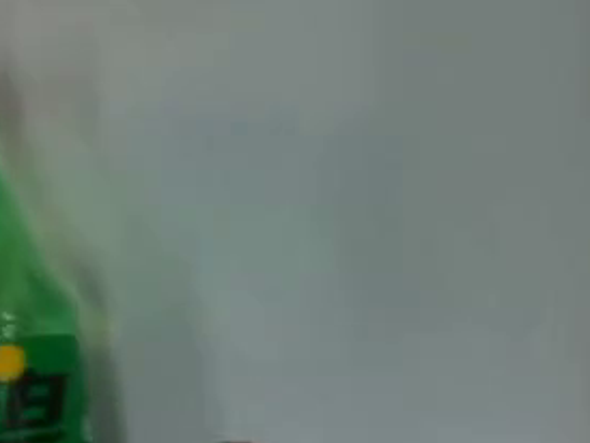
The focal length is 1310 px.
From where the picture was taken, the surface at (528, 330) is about 39.1 cm away.
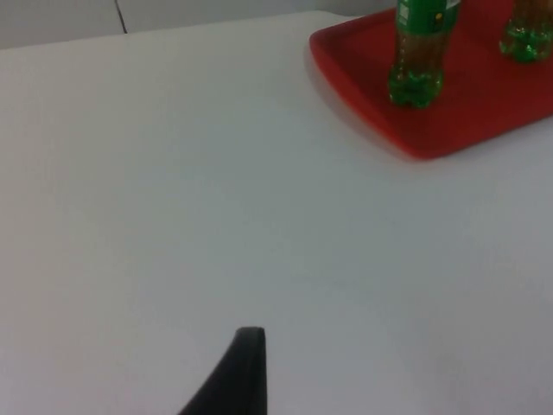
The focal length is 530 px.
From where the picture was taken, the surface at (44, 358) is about 43.1 cm away.
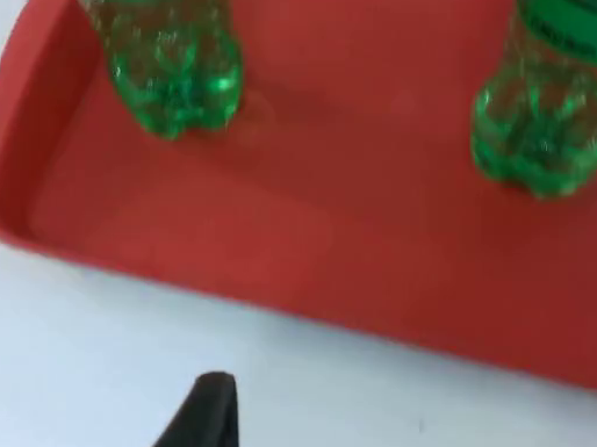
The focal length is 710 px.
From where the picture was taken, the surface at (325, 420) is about 28.6 cm away.
